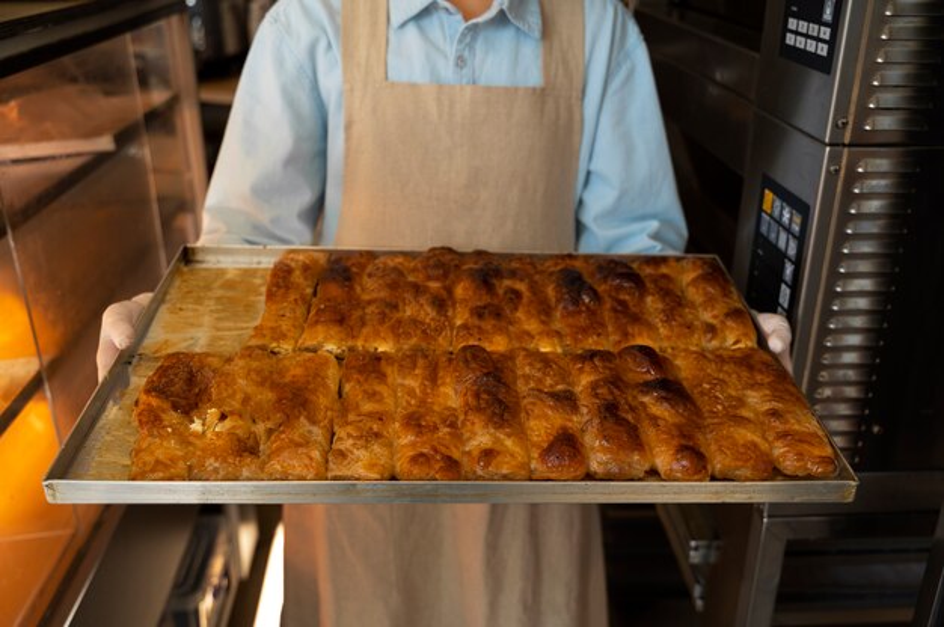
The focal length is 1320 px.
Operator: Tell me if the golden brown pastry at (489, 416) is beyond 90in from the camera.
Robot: No
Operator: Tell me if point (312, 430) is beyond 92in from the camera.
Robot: No
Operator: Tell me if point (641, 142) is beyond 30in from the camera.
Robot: Yes
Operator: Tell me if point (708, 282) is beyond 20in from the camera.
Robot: Yes
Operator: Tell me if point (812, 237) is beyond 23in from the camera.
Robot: Yes
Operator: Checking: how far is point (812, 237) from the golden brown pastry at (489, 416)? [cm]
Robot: 37.2cm
